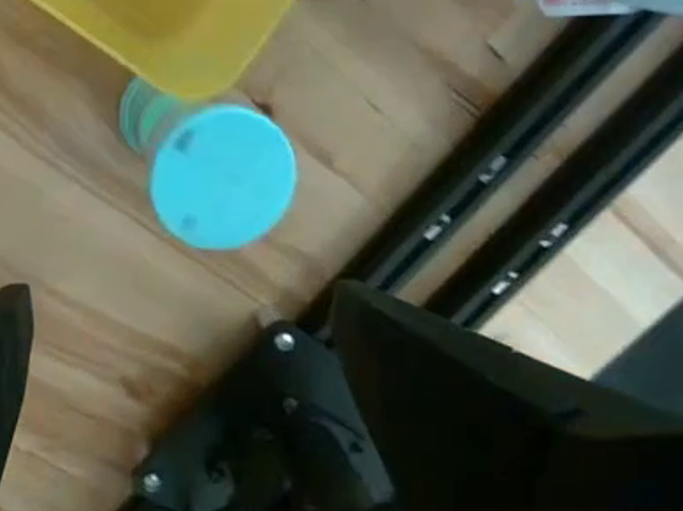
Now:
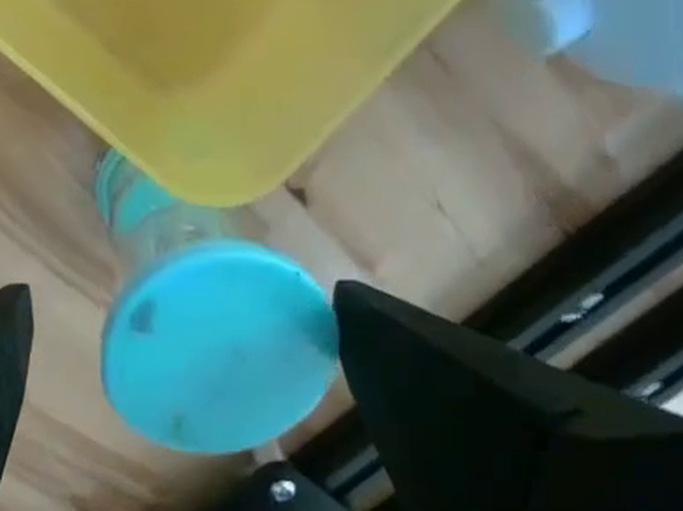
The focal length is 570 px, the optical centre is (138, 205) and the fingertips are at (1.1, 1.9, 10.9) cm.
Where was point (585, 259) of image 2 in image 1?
[491, 132]
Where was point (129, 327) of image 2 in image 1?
[173, 148]
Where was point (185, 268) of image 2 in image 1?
[199, 120]
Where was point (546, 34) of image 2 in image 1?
out of view
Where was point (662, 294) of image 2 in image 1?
[558, 154]
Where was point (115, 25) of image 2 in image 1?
out of view
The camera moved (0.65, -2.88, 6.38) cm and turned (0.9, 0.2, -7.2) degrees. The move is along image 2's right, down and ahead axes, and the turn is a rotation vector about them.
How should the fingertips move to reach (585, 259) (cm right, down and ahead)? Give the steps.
Match in image 1: (491, 132)
Lens distortion: small
Without the rotation = (491, 132) rotated by (-0.9, -0.2, 7.2) degrees = (494, 186)
Parallax in x = 494 − 585 = -91 px
Pixels from centre = 494 − 138 = 356 px
Depth = (focal length × move right − pixels from centre × move ahead) ÷ parallax = (570 × 0.65 − 356 × 6.38) ÷ (-91) = (370.5 − 2271.28) ÷ (-91) = -1900.78 ÷ (-91) = 20.9 cm
Right of the camera ≈ 16.6 cm
Down from the camera ≈ 2.0 cm
From the fingertips = (right, down, depth) − fingertips = (16.6, 2.0, 20.9) − (1.1, 1.9, 10.9) = (15.5, 0.1, 10.0) cm
If I closed now, would that point be between the fingertips? no
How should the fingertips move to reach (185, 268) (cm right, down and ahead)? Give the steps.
Match in image 1: (199, 120)
Lens distortion: small
Without the rotation = (199, 120) rotated by (-0.9, -0.2, 7.2) degrees = (206, 137)
Parallax in y = 137 − 268 = -131 px
Pixels from centre = 137 − 205 = -68 px
Depth = (focal length × move down − pixels from centre × move ahead) ÷ parallax = (570 × (-2.88) − (-68) × 6.38) ÷ (-131) = (-1641.6 − (-433.84)) ÷ (-131) = -1207.76 ÷ (-131) = 9.2 cm
Right of the camera = (x − centre x) × depth ÷ focal length = (185 − 138) × 9.2 ÷ 570 = 0.8 cm
Down from the camera = (y − centre y) × depth ÷ focal length = (268 − 205) × 9.2 ÷ 570 = 1.0 cm
From the fingertips = (right, down, depth) − fingertips = (0.8, 1.0, 9.2) − (1.1, 1.9, 10.9) = (-0.3, -0.9, -1.7) cm
If I closed now, would that point be between the fingertips? maybe
